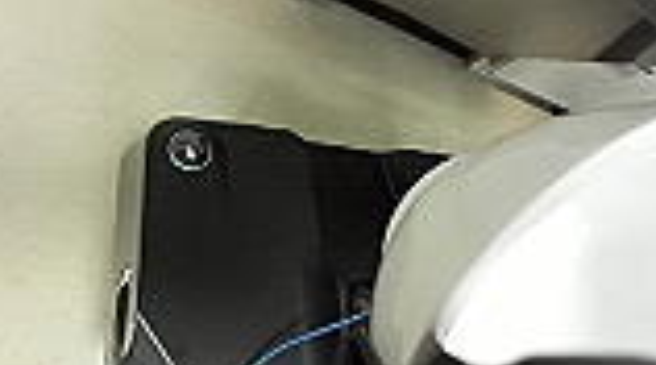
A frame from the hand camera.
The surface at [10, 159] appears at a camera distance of 63.1cm.
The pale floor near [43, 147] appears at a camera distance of 65.7cm.
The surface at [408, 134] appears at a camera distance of 110.9cm.
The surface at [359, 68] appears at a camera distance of 108.2cm.
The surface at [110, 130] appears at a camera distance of 71.2cm.
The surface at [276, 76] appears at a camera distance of 93.1cm.
